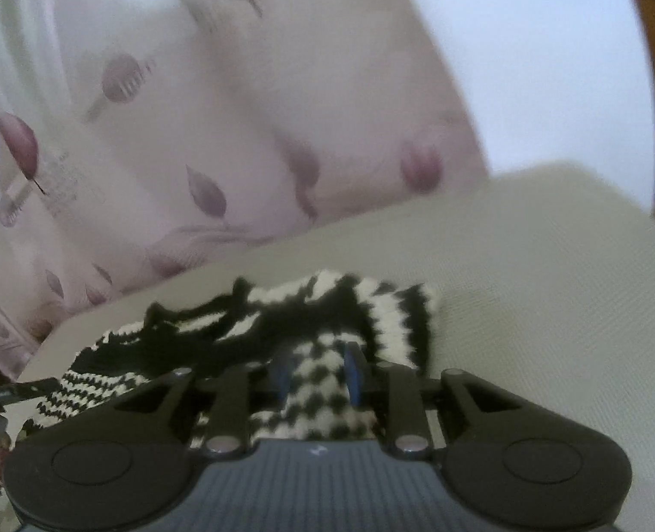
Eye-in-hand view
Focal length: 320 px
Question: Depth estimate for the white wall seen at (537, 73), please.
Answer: about 31.0 cm

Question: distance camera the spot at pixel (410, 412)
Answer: about 6.6 cm

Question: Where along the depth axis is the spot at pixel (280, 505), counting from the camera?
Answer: about 4.1 cm

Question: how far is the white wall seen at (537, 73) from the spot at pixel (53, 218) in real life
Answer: about 78.5 cm

